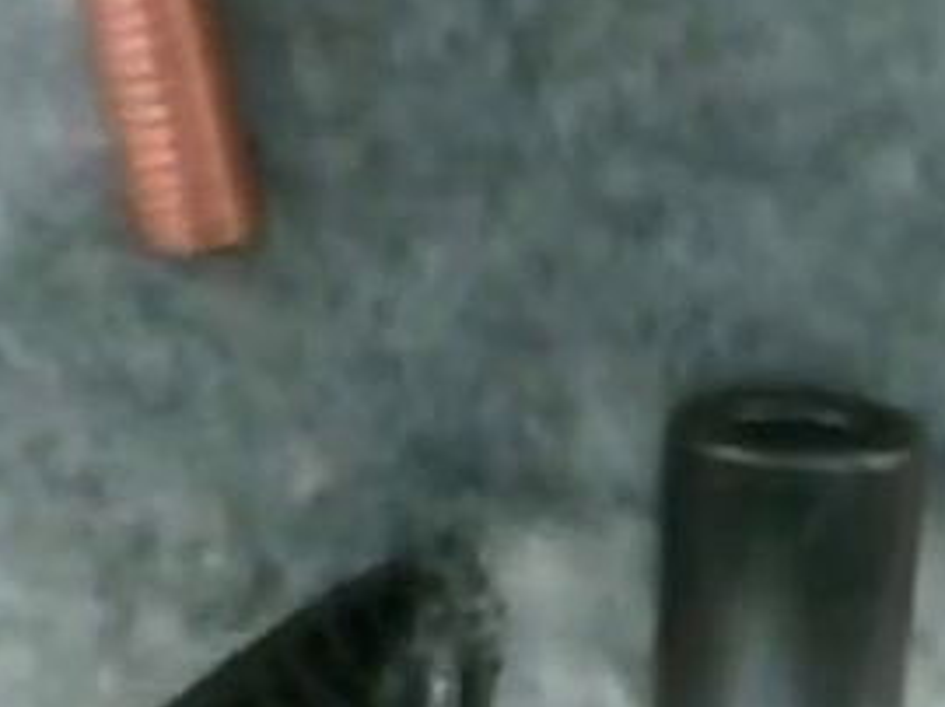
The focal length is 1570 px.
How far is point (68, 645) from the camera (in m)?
0.117
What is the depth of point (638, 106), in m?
0.109
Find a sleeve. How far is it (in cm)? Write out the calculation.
Position in the image: (782, 659)
Edge pixels: (652, 658), (904, 668)
Span in pixels = sqrt((904 - 652)^2 + (668 - 658)^2) = 252 px
True span: about 1.8 cm
Depth = focal length * true span / span in pixels = 1570 * 1.8 / 252 = 11.2 cm
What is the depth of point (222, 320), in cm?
11.2
